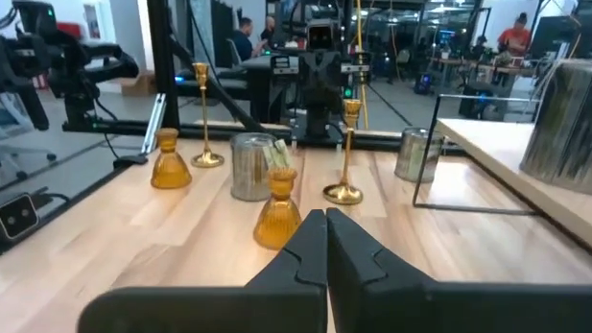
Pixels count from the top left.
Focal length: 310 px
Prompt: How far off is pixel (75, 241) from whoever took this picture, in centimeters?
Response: 38.0

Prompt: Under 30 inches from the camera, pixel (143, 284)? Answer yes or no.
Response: Yes.

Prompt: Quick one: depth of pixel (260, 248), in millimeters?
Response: 388

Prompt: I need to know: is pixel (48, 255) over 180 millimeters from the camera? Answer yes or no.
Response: Yes.

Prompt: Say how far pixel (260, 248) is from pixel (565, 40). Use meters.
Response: 4.926

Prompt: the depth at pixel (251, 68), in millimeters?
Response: 1178

